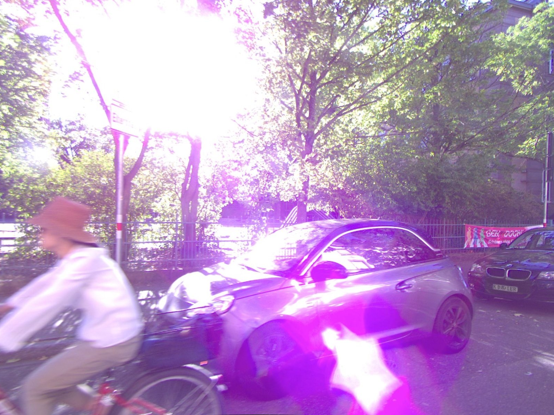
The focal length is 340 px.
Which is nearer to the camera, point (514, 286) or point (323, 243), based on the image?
point (323, 243)

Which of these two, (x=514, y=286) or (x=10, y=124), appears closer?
(x=514, y=286)

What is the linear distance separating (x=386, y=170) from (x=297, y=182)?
3.24 meters

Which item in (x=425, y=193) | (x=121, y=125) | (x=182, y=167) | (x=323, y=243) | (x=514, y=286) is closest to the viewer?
(x=323, y=243)

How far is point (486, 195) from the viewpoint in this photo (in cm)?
1233

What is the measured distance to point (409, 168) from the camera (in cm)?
978

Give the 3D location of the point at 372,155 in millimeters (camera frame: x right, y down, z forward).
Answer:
(2796, -1471, 10167)

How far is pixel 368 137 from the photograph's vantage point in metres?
11.3

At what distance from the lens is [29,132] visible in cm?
1743

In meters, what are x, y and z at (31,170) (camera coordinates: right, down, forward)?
(-6.07, -0.88, 8.13)

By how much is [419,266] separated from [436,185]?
8.65 m

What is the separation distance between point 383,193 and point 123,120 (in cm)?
718

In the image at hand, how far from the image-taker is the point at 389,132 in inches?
450

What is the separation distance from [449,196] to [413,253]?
7.93m

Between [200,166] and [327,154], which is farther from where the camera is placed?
[200,166]

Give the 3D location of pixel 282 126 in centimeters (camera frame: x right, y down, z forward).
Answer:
(11, -177, 780)

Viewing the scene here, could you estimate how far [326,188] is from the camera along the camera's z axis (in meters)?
8.48

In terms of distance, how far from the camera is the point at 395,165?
11.3 meters

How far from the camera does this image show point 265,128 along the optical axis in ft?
26.5

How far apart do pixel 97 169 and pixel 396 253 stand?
23.8 feet

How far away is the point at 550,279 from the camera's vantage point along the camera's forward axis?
18.4 ft

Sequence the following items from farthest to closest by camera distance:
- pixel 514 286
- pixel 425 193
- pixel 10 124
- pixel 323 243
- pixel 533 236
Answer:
pixel 10 124, pixel 425 193, pixel 533 236, pixel 514 286, pixel 323 243

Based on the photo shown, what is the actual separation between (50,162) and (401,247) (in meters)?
8.48
